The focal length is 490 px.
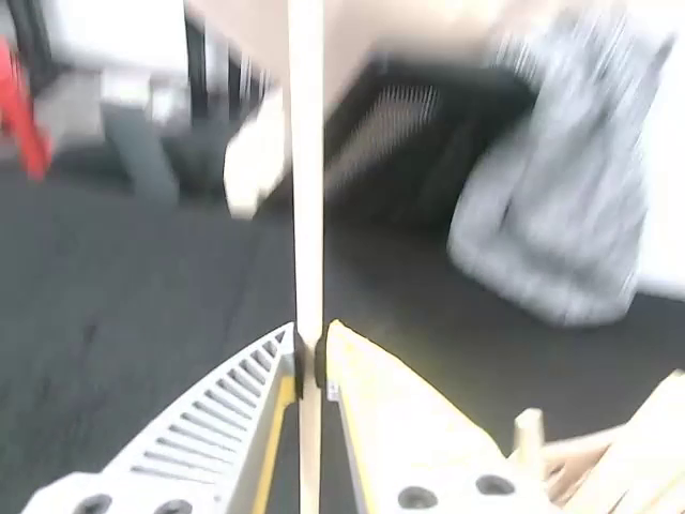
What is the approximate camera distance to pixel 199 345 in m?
0.38

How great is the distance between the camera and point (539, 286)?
45.8 cm

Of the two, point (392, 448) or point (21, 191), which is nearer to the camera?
point (392, 448)

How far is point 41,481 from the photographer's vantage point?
29.7cm

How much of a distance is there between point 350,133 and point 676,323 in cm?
36.6

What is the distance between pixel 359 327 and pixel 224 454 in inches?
13.13

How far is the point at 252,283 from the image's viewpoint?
0.43 meters

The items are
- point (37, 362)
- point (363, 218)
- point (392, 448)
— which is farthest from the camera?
point (363, 218)

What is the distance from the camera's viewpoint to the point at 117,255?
43.3 centimetres

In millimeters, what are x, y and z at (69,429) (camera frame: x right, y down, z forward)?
(-173, 119, 322)

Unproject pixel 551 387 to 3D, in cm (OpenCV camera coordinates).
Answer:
(18.1, 11.2, 39.9)

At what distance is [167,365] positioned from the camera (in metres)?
0.36

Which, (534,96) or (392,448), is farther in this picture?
(534,96)

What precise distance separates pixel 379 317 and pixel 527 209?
169mm

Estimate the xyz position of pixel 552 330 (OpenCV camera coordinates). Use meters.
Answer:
(0.202, 0.073, 0.444)

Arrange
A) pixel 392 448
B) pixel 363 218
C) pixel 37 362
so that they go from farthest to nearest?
pixel 363 218 → pixel 37 362 → pixel 392 448

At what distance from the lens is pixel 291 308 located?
0.42 metres

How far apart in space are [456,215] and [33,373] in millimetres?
384

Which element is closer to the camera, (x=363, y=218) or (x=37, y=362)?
(x=37, y=362)

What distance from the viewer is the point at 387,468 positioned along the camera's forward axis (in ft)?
0.26

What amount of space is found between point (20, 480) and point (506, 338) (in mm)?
374

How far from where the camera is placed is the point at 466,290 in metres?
0.46

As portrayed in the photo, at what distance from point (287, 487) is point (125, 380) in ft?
0.45
